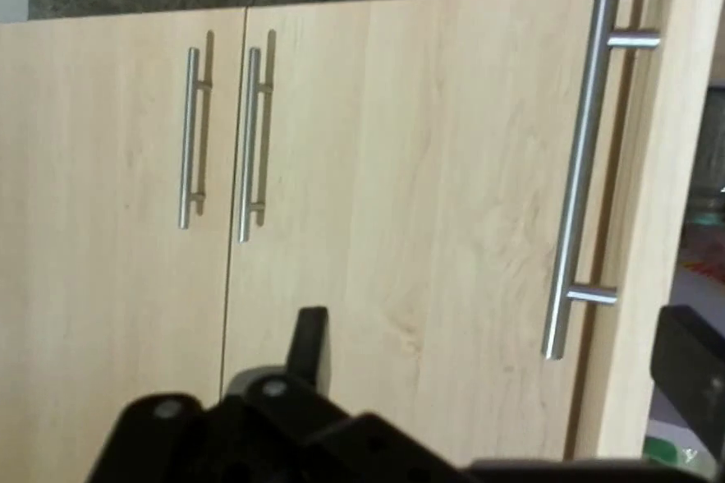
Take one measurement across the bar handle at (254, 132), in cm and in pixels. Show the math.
Real size: about 20.3 cm
Opposite edges: (248, 239), (259, 48)
Apparent size = sqrt((259 - 248)^2 + (239 - 48)^2) = 191 px
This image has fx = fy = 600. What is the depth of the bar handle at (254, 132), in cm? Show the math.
Depth = focal length * real size / apparent size = 600 * 20.3 / 191 = 63.8 cm
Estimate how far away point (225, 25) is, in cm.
67.0
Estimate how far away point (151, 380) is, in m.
0.773
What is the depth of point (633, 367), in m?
0.276
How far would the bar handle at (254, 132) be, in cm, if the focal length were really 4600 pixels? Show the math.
Depth = focal length * real size / apparent size = 4600 * 20.3 / 191 = 488.9 cm
